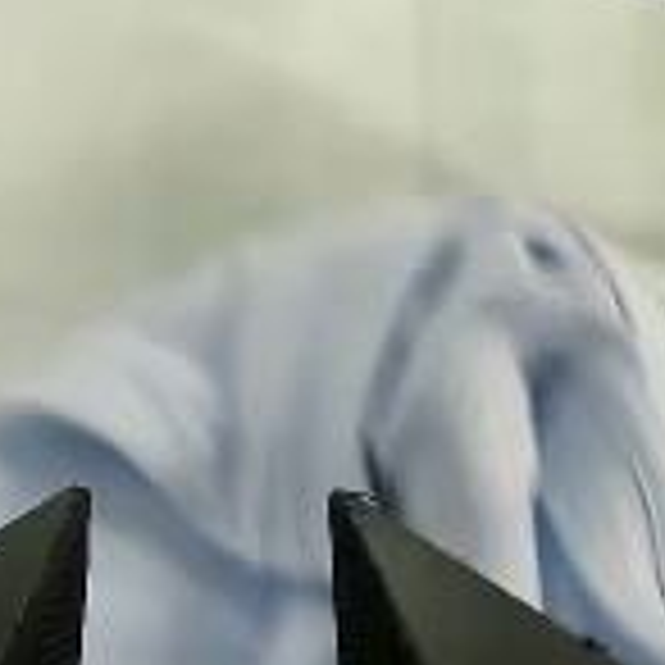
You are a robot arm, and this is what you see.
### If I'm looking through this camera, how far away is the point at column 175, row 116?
The z-distance from the camera to the point at column 175, row 116 is 263 mm.

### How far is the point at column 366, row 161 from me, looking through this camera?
In this image, the depth of the point at column 366, row 161 is roughly 289 mm.

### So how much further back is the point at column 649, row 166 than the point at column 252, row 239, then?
The depth of the point at column 649, row 166 exceeds that of the point at column 252, row 239 by 69 mm.

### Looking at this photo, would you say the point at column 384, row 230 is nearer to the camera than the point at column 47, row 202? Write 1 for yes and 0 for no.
0

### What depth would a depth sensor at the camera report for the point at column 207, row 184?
The point at column 207, row 184 is at a depth of 266 mm.

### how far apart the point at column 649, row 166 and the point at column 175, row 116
The vector from the point at column 649, row 166 to the point at column 175, row 116 has a length of 152 mm.

